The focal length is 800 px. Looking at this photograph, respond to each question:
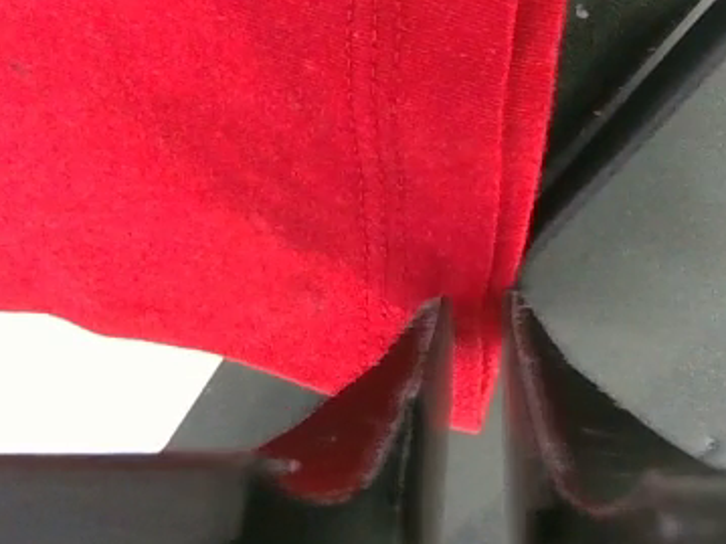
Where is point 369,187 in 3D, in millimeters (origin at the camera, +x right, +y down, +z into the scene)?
(1, -15, 137)

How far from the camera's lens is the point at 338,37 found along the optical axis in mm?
122

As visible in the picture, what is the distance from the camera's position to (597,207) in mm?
131

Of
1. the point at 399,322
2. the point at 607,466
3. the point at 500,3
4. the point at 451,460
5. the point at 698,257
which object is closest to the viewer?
the point at 607,466

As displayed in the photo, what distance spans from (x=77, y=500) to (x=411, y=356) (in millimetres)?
81

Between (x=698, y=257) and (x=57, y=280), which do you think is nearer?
(x=698, y=257)

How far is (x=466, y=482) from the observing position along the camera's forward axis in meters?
0.183

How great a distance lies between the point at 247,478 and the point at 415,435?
0.179ft

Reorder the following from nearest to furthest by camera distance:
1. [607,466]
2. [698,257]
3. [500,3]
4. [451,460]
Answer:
1. [607,466]
2. [500,3]
3. [698,257]
4. [451,460]

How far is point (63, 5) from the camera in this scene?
5.26 inches

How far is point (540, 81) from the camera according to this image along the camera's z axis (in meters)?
0.119

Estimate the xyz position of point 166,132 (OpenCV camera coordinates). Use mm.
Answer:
(-34, -25, 144)

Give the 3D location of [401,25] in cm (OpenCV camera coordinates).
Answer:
(0.6, -3.7, 11.8)

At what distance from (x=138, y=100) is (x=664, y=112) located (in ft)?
0.290

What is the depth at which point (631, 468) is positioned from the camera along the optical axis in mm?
75

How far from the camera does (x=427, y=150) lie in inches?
5.07

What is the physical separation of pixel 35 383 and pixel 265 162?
94 millimetres

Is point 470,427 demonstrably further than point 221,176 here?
Yes

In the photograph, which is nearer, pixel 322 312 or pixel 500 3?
pixel 500 3

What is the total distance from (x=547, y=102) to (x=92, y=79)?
0.078 metres

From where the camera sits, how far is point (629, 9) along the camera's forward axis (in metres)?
0.112

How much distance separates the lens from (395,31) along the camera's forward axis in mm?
119

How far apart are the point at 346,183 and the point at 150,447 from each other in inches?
4.03
